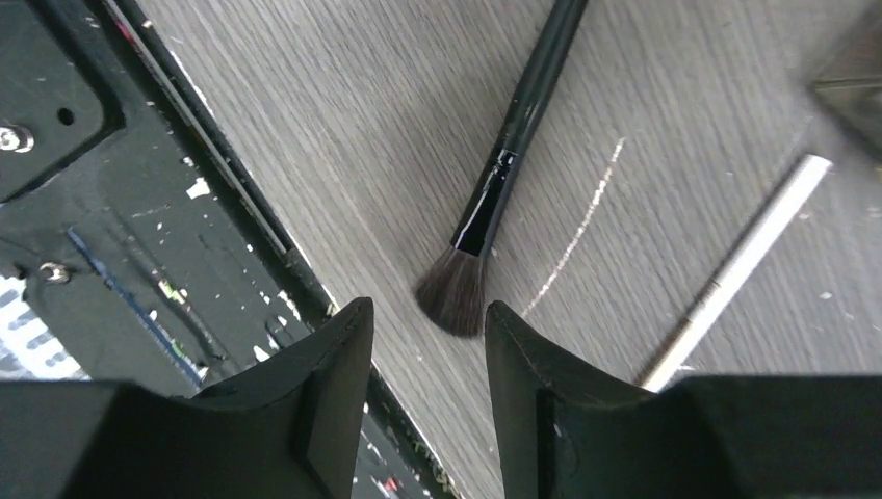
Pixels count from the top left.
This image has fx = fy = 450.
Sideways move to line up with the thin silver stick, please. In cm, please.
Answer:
12.7 cm right
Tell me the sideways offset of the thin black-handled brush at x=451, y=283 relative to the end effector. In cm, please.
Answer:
0.9 cm right
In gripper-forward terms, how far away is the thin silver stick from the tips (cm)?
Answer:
3.3 cm
